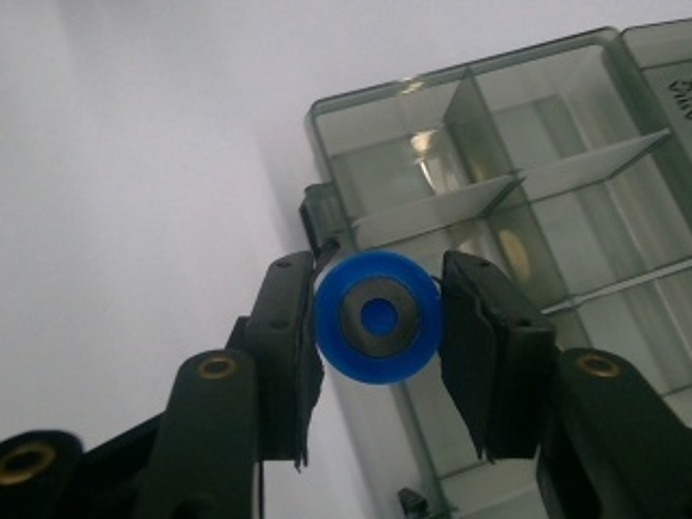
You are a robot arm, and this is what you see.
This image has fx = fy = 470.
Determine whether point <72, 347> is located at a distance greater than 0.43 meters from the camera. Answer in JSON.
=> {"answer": false}
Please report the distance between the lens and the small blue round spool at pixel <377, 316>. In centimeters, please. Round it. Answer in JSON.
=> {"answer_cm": 9}
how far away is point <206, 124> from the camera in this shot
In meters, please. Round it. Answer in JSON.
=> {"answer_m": 0.21}
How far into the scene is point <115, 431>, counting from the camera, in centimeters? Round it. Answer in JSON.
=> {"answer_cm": 18}
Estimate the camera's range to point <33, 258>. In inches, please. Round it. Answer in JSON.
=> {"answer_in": 8}
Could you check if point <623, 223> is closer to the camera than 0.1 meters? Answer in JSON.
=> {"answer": false}
